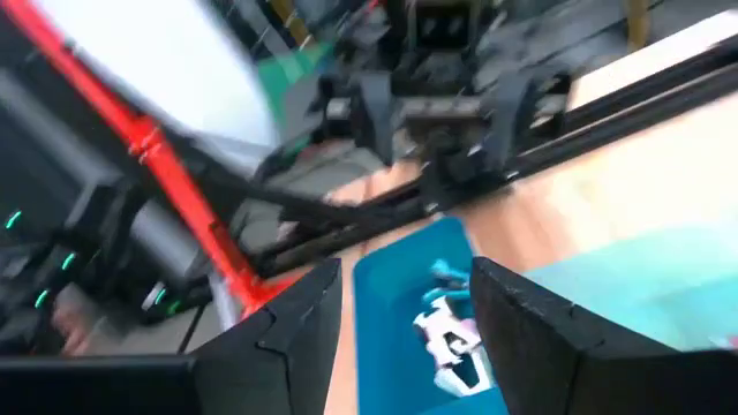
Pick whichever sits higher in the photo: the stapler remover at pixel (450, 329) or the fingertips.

In the photo, the fingertips appear higher than the stapler remover at pixel (450, 329).

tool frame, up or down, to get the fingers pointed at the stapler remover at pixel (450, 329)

Move down.

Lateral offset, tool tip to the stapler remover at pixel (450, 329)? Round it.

About 6 cm to the right.

